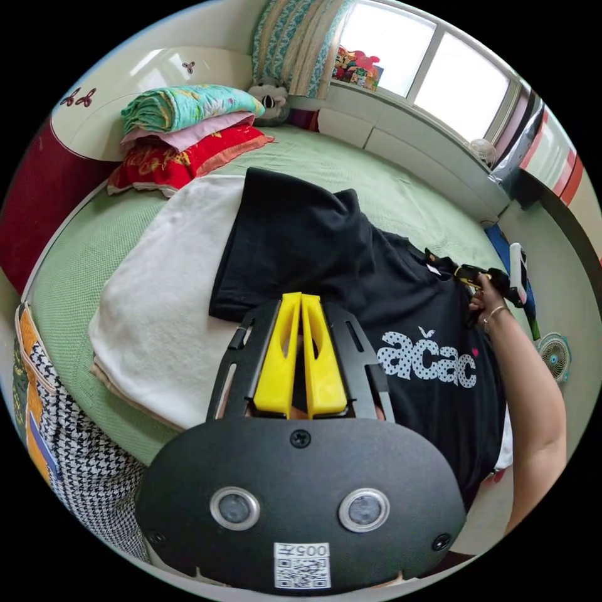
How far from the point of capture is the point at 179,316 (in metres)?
0.137

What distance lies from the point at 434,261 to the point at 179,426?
0.549 m

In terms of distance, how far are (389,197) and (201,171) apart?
64.5cm

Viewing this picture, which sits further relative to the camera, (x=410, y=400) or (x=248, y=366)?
(x=410, y=400)

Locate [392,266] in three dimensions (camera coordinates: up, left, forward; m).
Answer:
(0.079, -0.182, 0.329)

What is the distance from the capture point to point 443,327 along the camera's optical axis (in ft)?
0.976

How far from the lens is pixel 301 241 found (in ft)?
0.592

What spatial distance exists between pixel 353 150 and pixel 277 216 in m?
1.113

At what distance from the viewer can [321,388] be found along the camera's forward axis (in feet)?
0.222

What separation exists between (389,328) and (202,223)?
1.005 ft

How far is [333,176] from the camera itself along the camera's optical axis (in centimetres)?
51.5

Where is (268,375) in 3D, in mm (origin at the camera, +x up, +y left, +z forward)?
(-30, 15, 72)

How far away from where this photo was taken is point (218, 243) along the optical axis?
0.529 ft

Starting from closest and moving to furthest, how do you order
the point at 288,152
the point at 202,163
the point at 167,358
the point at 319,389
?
the point at 319,389 → the point at 167,358 → the point at 202,163 → the point at 288,152

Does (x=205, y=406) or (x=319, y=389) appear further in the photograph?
(x=205, y=406)

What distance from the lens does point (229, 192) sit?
7.20 inches

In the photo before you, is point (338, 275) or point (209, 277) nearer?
point (209, 277)

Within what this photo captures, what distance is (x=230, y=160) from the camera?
46.2cm

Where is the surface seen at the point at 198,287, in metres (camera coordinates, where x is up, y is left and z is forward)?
(0.016, 0.096, 0.146)

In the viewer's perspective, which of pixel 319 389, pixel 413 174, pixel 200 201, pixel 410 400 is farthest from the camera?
pixel 413 174

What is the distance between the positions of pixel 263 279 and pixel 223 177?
0.168 m

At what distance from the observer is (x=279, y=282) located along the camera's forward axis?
6.69 inches

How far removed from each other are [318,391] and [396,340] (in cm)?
25.0
